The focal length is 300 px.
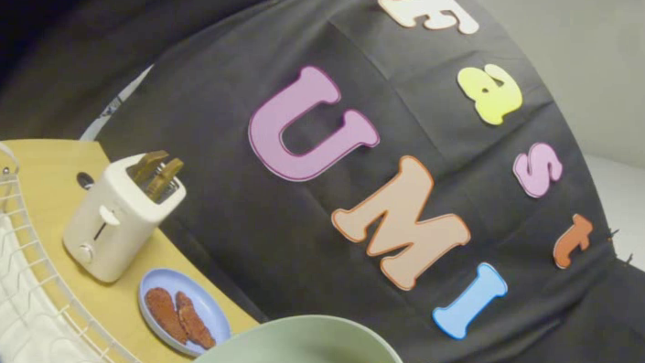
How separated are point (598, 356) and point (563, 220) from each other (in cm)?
63.8

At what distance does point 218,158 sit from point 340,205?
0.365 metres

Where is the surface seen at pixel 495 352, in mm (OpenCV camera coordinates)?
(598, 699, 774)

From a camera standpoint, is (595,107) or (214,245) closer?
(214,245)

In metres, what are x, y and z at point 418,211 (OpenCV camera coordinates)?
(0.267, 0.094, 0.804)

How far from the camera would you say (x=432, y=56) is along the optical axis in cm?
83.5

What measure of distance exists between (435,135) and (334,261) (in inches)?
19.61

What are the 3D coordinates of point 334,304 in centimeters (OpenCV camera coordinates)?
(2.0, 39.0, 77.3)

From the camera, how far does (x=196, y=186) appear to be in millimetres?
770

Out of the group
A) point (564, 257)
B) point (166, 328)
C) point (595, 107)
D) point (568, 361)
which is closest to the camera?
point (166, 328)

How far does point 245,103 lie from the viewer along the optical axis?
786 millimetres

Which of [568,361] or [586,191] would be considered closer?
[568,361]

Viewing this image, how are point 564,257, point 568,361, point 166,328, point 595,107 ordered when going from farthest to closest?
point 595,107
point 564,257
point 568,361
point 166,328

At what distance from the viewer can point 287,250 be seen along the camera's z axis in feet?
2.551

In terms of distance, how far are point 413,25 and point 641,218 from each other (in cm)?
166.0

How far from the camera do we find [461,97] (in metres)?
0.834

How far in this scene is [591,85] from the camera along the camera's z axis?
1389mm

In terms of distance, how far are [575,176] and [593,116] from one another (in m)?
1.311

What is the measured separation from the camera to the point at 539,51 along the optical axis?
1538mm

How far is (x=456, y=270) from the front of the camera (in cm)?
80.6

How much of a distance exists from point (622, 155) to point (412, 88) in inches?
81.71

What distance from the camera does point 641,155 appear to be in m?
1.295

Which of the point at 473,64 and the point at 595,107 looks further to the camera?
the point at 595,107
